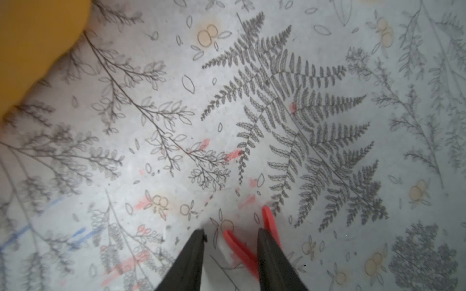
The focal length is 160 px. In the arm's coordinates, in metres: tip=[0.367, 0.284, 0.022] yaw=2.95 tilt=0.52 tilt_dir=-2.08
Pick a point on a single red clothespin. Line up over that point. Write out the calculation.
Single red clothespin: at (239, 249)
Spot straight below the gripper: (230, 235)
Error right in the image ~ 0.005 m
Error up in the image ~ -0.007 m
Image right, in the arm's axes = (cos(yaw), sin(yaw)) = (cos(2.95), sin(2.95)) = (-0.982, 0.190)
Image up, in the arm's axes = (-sin(yaw), cos(yaw)) = (-0.190, -0.982)
Move = error right * image right + error up * image up = 0.005 * (-0.982, 0.190) + (-0.007) * (-0.190, -0.982) = (-0.004, 0.008) m
New position = tip + move = (0.367, 0.284) + (-0.004, 0.008) = (0.363, 0.292) m
Length of the move = sqrt((-0.004)**2 + 0.008**2) = 0.009 m
Already lined up (within 0.02 m)? 0.009 < 0.02, so yes
